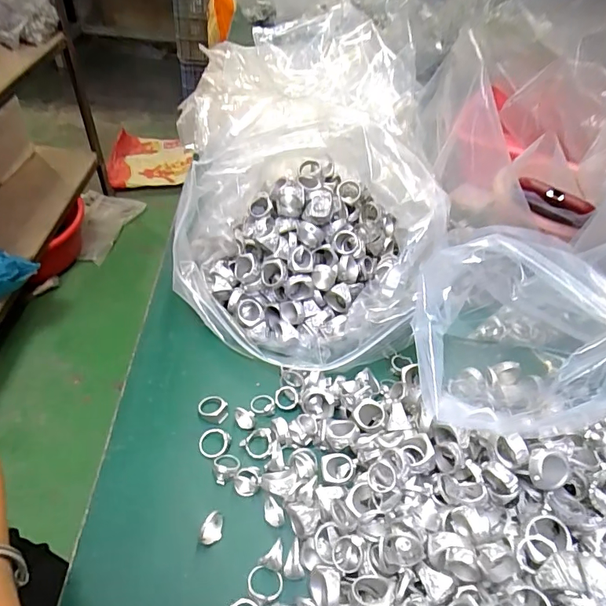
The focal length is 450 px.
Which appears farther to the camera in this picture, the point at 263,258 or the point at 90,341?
the point at 90,341

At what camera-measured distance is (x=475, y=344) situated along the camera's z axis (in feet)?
1.549

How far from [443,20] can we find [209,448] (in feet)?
2.951

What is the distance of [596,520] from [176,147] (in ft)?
6.377

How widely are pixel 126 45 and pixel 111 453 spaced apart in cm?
258.0

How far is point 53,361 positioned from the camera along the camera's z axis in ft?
4.041

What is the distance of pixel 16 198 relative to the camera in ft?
4.396

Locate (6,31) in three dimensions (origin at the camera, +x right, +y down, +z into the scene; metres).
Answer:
(-0.794, -0.725, 1.204)

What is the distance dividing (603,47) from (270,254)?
0.525 meters

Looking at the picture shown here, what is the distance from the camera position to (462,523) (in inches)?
11.46

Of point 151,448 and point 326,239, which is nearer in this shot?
point 151,448

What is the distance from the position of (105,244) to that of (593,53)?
140.3 cm

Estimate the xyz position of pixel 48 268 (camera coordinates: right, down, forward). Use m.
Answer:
(-0.813, -0.111, 1.398)

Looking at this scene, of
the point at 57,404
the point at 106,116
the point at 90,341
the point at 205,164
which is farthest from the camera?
the point at 106,116

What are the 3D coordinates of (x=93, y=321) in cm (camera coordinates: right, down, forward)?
(-64.5, 5.7, 134.9)

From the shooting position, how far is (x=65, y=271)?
4.733 ft

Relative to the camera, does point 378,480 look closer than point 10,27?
Yes

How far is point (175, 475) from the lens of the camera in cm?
34.1

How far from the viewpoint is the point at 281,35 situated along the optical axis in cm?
72.5

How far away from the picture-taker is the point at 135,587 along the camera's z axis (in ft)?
0.934

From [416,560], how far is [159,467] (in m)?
0.198

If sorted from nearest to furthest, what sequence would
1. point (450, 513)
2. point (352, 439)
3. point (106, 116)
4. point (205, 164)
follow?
1. point (450, 513)
2. point (352, 439)
3. point (205, 164)
4. point (106, 116)

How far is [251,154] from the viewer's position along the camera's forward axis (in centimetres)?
41.6
